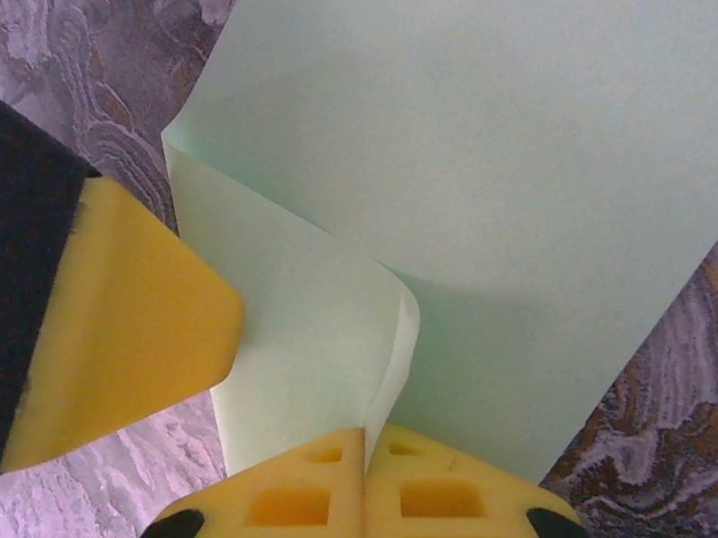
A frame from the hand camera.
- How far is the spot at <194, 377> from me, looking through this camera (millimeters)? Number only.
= 83
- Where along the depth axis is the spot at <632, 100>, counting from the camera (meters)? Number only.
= 0.079
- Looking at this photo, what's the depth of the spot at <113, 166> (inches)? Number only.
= 4.9
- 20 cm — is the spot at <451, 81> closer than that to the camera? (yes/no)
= yes
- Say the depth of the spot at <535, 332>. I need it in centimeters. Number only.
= 8.6
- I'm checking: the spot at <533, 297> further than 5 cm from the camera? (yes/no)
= yes
